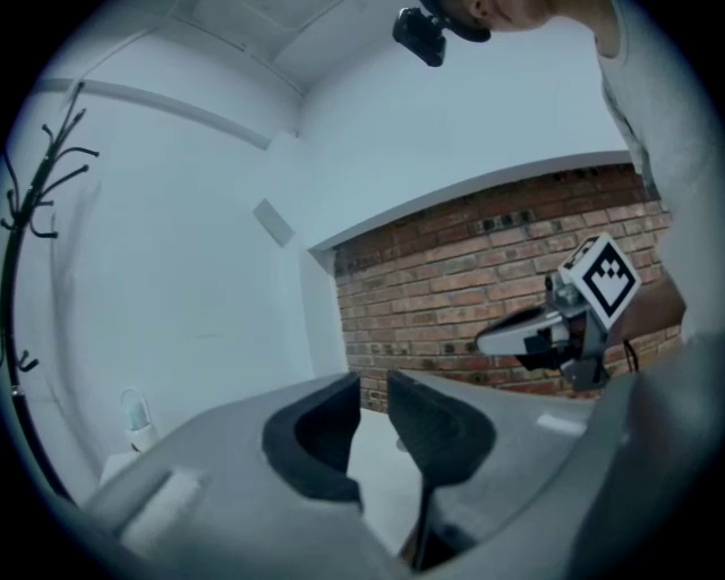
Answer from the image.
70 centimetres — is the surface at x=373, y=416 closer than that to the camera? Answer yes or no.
Yes.

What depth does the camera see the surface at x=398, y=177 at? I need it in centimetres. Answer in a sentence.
The surface at x=398, y=177 appears at a camera distance of 51.4 centimetres.

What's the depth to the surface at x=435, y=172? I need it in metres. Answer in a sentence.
The estimated depth of the surface at x=435, y=172 from the camera is 0.448 metres.

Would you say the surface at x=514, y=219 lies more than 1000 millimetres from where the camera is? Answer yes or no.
No.

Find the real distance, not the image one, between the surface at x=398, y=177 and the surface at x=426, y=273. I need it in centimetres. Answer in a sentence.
A straight line from the surface at x=398, y=177 to the surface at x=426, y=273 would be 35.3 centimetres long.

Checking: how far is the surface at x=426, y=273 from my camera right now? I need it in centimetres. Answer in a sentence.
Along the camera's viewing axis, the surface at x=426, y=273 is 60.6 centimetres out.

